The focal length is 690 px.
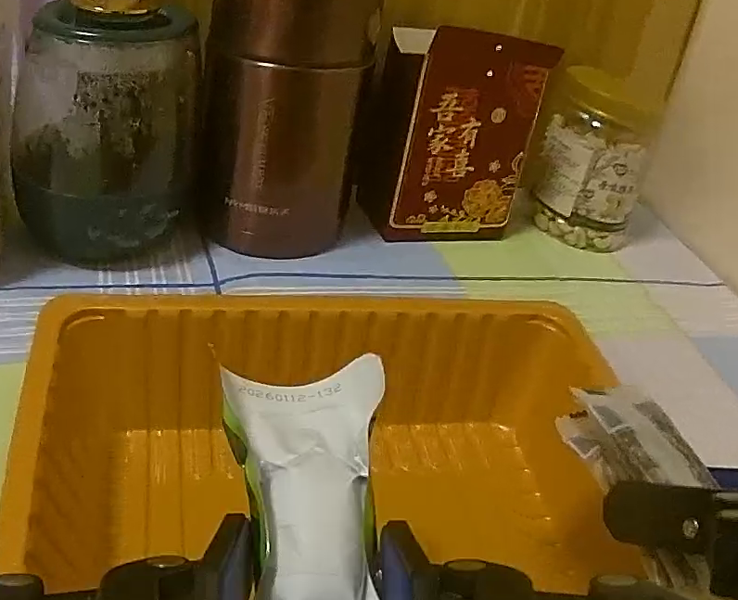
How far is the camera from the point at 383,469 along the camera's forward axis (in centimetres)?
34.1

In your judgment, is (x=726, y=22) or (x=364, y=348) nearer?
(x=364, y=348)

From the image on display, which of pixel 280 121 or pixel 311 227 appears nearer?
pixel 280 121

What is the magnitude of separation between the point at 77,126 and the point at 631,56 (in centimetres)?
50.4

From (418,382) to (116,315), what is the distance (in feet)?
0.51

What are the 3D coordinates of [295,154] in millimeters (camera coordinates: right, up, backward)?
(-47, 96, -446)

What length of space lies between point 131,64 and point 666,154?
0.54 m

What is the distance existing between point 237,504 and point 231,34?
281 mm

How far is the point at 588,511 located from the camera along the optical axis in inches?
12.27

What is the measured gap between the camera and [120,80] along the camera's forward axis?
1.208ft

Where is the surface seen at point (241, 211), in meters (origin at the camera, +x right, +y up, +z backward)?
(-0.085, 0.060, -0.461)

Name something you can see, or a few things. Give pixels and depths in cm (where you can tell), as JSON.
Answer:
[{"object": "red box", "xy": [468, 136], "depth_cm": 49.1}, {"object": "nut jar", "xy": [593, 159], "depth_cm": 54.3}, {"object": "orange plastic tray", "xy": [97, 428], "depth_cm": 30.5}, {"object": "brown canister", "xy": [292, 104], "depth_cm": 42.7}, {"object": "glass jar", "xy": [102, 132]}]

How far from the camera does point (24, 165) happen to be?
39.0cm

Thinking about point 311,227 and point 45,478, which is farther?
point 311,227

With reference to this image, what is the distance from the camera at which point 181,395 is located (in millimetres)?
326

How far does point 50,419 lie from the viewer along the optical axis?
248 mm

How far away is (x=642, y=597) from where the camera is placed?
0.09 metres

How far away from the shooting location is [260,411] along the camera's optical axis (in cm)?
16.3
